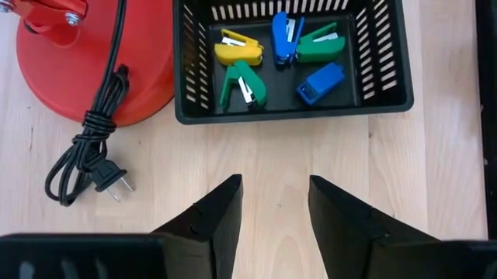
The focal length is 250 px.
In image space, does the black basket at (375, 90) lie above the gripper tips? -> Yes
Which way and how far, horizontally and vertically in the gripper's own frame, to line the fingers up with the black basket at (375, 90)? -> Right by 8.6 centimetres and up by 2.7 centimetres
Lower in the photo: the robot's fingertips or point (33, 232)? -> Point (33, 232)
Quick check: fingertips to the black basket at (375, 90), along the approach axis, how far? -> 10.0 centimetres
